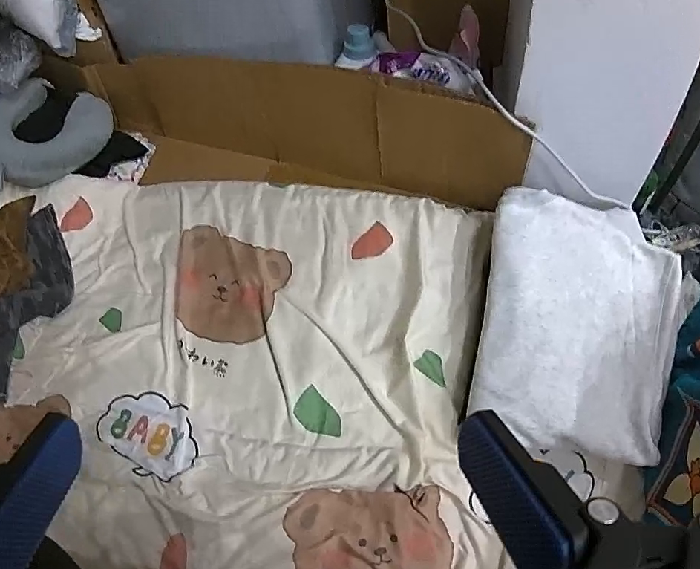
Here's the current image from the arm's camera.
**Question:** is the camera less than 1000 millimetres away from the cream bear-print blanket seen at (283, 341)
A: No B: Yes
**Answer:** B: Yes

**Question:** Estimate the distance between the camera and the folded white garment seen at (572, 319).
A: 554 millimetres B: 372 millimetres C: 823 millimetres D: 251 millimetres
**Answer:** A: 554 millimetres

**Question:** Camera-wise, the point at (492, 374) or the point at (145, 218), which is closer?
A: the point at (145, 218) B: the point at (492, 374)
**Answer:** B: the point at (492, 374)

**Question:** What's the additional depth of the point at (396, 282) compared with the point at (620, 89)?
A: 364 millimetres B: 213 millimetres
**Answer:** B: 213 millimetres

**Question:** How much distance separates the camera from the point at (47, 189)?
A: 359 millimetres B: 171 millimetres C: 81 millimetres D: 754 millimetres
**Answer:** D: 754 millimetres

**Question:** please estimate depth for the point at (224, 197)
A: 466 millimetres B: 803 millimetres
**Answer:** B: 803 millimetres

